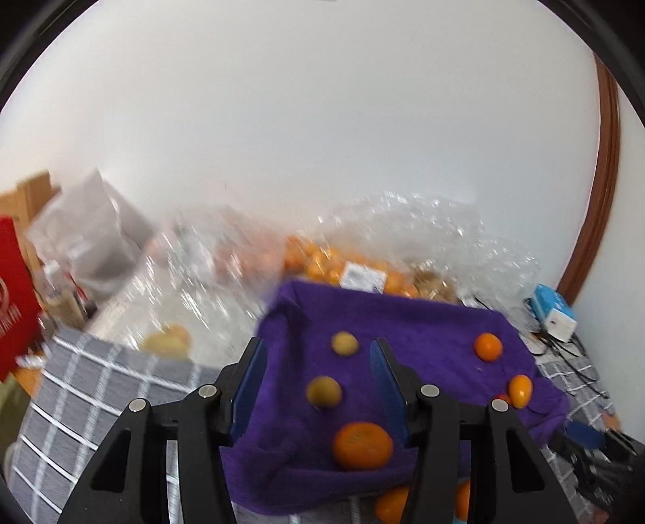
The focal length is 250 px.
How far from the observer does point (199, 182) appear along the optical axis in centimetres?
37.5

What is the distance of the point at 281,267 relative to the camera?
287 millimetres

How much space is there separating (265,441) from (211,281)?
0.591 ft

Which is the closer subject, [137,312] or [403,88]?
[137,312]

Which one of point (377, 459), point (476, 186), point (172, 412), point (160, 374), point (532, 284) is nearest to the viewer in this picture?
point (172, 412)

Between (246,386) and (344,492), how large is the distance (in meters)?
0.10

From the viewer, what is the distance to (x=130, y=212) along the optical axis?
39.6 cm

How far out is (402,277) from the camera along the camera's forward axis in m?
0.35

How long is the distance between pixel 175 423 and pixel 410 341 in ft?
0.87

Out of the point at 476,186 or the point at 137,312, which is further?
the point at 476,186

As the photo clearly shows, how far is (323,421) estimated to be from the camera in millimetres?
173

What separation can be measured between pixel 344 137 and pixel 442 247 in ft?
0.78

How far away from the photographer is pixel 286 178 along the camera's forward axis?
1.229 feet

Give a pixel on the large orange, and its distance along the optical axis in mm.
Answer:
(361, 446), 133 mm

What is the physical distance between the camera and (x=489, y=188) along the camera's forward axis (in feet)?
1.19

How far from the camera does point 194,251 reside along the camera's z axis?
25.5 centimetres

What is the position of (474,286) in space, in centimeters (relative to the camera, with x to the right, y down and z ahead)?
(25.2, 1.1, 34.4)

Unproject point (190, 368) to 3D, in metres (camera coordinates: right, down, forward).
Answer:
(-0.110, 0.076, 0.184)
